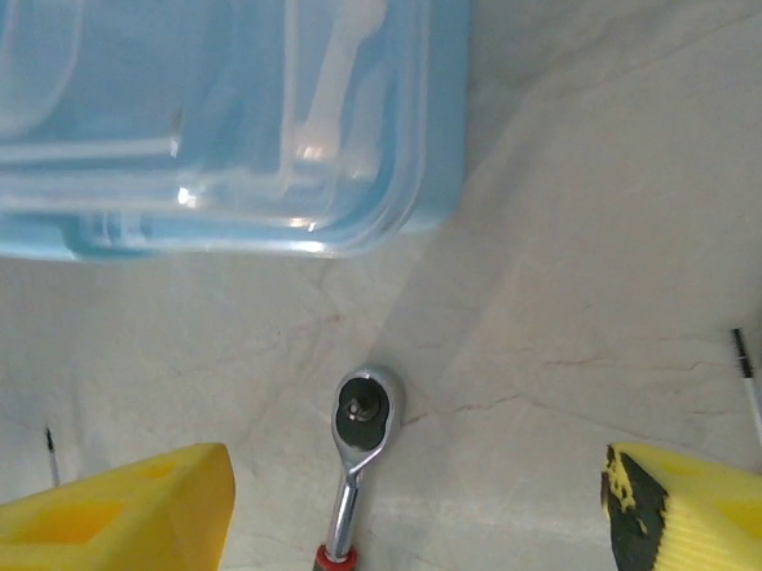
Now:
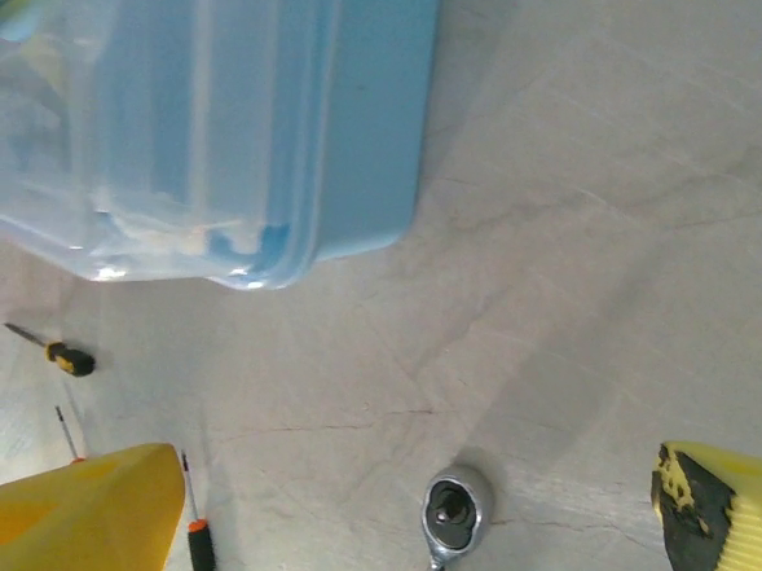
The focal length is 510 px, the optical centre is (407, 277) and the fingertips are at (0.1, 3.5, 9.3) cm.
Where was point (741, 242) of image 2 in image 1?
[611, 101]
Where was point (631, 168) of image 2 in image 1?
[527, 45]
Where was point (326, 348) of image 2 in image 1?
[224, 273]
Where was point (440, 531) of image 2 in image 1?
[352, 435]
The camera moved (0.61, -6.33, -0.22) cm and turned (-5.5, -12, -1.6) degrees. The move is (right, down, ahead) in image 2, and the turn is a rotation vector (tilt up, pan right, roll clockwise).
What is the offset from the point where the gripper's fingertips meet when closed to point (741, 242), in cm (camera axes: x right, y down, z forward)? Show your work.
Match in image 1: (611, 101)
Lens distortion: small
With the camera's turn undone = (611, 101) rotated by (5.5, 12, 1.6) degrees = (768, 27)
Parallax in y = 27 - 242 = -215 px
Pixels from centre = 27 - 277 = -250 px
Depth = (focal length * move down - pixels from centre * move ahead) / parallax = (510 * (-6.33) - (-250) * (-0.22)) / (-215) = (-3228.3 - 55) / (-215) = -3283.3 / (-215) = 15.3 cm
Right of the camera = (x - centre x) * depth / focal length = (741 - 407) * 15.3 / 510 = 10.0 cm
Down from the camera = (y - centre y) * depth / focal length = (242 - 277) * 15.3 / 510 = -1.1 cm
From the fingertips = (right, down, depth) - fingertips = (10.0, -1.1, 15.3) - (0.1, 3.5, 9.3) = (9.9, -4.6, 6.0) cm
Between the fingers? no
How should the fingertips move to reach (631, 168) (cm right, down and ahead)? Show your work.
Match in image 1: (527, 45)
Lens distortion: small
With the camera's turn undone = (527, 45) rotated by (5.5, 12, 1.6) degrees = (666, -33)
Parallax in y = -33 - 168 = -201 px
Pixels from centre = -33 - 277 = -310 px
Depth = (focal length * move down - pixels from centre * move ahead) / parallax = (510 * (-6.33) - (-310) * (-0.22)) / (-201) = (-3228.3 - 68.2) / (-201) = -3296.5 / (-201) = 16.4 cm
Right of the camera = (x - centre x) * depth / focal length = (631 - 407) * 16.4 / 510 = 7.2 cm
Down from the camera = (y - centre y) * depth / focal length = (168 - 277) * 16.4 / 510 = -3.5 cm
From the fingertips = (right, down, depth) - fingertips = (7.2, -3.5, 16.4) - (0.1, 3.5, 9.3) = (7.1, -7.0, 7.1) cm
Between the fingers? no
